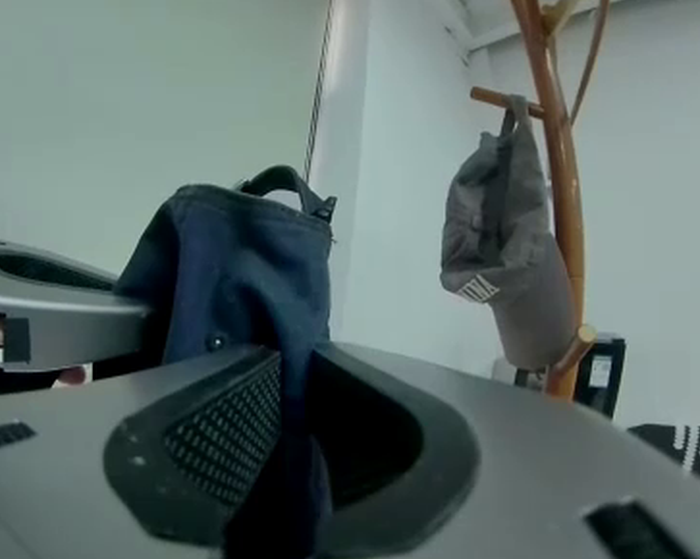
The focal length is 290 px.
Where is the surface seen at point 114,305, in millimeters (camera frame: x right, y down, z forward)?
(-98, 17, 102)

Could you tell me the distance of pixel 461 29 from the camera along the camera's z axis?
136.8cm

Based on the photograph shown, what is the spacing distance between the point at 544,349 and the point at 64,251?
889mm

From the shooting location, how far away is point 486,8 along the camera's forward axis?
1.317 m

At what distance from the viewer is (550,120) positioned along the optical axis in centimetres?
28.4

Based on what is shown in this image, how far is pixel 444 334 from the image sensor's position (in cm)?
133.2

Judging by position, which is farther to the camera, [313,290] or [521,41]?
[521,41]

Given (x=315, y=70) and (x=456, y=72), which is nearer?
(x=315, y=70)

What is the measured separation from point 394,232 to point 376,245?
106 mm

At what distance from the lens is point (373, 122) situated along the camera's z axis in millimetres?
861

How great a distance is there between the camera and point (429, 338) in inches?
48.25

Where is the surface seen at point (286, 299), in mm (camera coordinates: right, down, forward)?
(-24, 8, 112)

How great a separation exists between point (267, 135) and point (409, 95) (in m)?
0.620

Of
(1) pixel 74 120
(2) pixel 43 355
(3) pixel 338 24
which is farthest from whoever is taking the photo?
(3) pixel 338 24

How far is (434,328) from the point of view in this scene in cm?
125.7

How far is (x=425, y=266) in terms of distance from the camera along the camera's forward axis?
1.150 m

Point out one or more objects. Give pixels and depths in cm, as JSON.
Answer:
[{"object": "cloth", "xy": [234, 276], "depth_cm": 10.8}, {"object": "stand", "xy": [554, 103], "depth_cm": 27.9}, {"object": "cap", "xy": [506, 236], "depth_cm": 29.2}]

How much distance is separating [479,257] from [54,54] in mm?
1012
